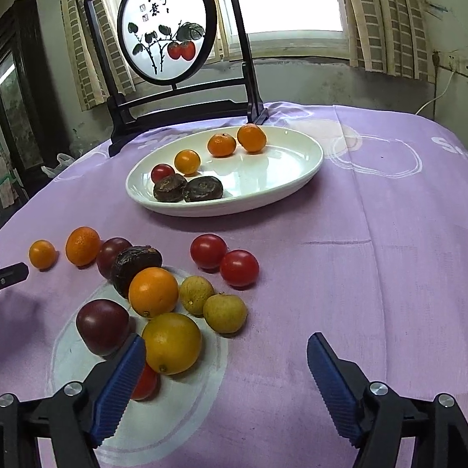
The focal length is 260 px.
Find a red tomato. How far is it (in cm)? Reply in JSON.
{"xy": [146, 384], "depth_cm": 13.9}
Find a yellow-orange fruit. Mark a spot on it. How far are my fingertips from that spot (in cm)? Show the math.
Where the fingertips would meet: pixel (229, 340), depth ≈ 12.9 cm
Yellow-orange fruit: pixel (172, 342), depth ≈ 14.0 cm
Ahead = object depth − fingertip depth = 14.0 − 12.9 = 1.1 cm
Right of the fingertips ≈ -3.2 cm
Down from the fingertips ≈ 0.5 cm
Total distance = √(ahead² + right² + down²) = √(1.1² + (-3.2)² + 0.5²) = 3.4 cm
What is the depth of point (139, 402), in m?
0.146
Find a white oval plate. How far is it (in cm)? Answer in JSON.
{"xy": [268, 172], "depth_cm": 30.5}
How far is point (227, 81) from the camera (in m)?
0.411
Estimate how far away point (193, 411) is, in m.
0.138
